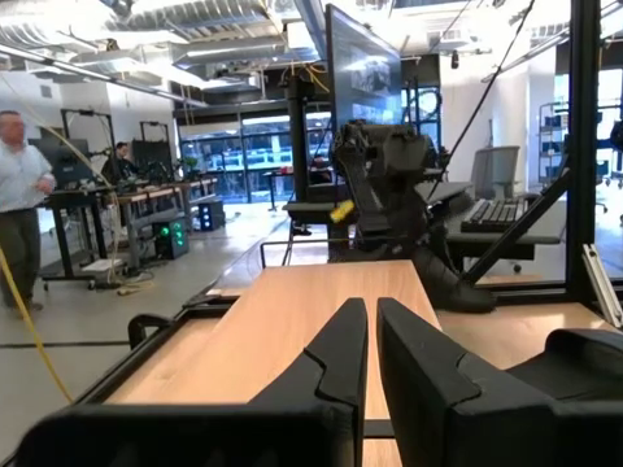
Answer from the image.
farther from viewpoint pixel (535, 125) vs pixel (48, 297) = pixel (535, 125)
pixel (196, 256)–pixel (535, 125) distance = 3.89 meters
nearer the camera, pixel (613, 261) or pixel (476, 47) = pixel (613, 261)
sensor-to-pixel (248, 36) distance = 4.51 meters
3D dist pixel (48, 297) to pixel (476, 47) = 4.92 meters
